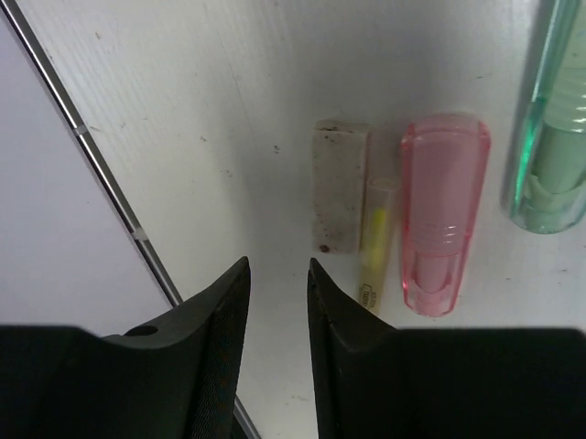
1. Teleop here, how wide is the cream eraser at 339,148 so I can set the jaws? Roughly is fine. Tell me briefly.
2 centimeters, roughly.
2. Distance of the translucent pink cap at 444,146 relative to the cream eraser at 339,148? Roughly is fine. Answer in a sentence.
The distance is about 3 centimeters.
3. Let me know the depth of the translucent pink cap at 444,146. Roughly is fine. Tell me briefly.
11 centimeters, roughly.
